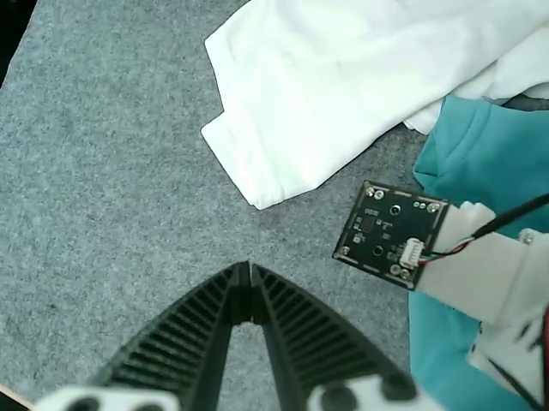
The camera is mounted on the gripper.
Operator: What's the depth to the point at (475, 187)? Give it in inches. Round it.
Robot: 10
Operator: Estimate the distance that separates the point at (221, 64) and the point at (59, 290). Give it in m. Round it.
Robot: 0.23
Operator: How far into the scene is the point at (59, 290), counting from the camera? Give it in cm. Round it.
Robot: 33
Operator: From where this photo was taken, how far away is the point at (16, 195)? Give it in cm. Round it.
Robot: 36
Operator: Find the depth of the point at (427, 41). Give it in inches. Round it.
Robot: 10
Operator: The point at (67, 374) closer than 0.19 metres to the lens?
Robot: no
